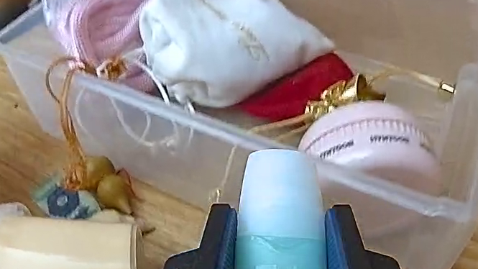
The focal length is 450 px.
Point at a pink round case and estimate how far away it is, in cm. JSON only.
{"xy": [373, 137], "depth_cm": 16.5}
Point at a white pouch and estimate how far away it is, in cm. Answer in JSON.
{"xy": [217, 36], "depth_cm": 24.1}
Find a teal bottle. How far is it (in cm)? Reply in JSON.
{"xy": [281, 244], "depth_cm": 10.7}
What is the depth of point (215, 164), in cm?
17.9
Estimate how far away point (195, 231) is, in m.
0.214
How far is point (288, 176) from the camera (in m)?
0.121
